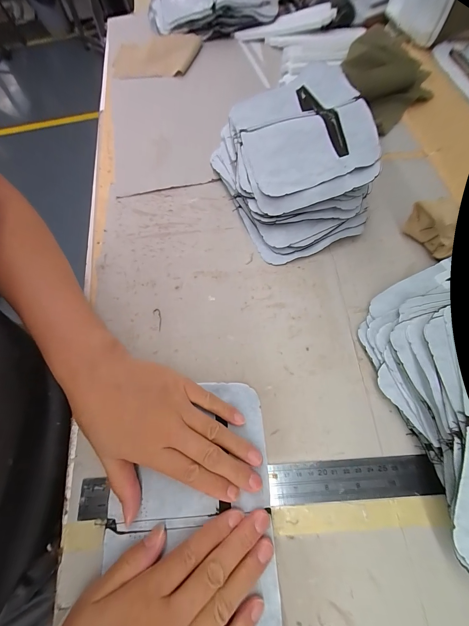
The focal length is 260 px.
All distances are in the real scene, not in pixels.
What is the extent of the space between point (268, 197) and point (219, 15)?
450 millimetres

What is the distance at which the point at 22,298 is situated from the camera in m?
0.210

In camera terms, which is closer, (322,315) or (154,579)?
(154,579)

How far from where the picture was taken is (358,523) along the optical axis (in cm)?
20.6

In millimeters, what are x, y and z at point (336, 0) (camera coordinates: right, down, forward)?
(199, -607, 506)

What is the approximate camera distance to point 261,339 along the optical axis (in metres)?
0.268

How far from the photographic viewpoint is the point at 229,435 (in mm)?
219

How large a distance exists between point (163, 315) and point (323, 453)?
0.202m

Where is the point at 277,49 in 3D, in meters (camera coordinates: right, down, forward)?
(0.081, -0.503, 0.497)

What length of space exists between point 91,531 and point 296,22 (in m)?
0.805

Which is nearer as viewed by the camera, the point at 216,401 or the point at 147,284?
the point at 216,401

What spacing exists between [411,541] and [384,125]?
486 mm

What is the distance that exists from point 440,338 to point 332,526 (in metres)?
0.175

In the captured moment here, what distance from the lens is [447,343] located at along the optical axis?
21.2cm

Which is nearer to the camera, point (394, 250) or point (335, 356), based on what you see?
point (335, 356)

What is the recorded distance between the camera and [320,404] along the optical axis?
240mm

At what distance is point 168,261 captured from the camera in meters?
0.306

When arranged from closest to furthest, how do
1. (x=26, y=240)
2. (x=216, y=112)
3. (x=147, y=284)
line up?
(x=26, y=240) < (x=147, y=284) < (x=216, y=112)

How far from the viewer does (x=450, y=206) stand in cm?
26.0

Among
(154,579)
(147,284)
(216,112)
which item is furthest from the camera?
(216,112)

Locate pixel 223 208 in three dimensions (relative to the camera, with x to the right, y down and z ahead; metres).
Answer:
(-0.015, -0.136, 0.339)

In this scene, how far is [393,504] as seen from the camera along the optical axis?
0.210 m

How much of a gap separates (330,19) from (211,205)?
438 millimetres
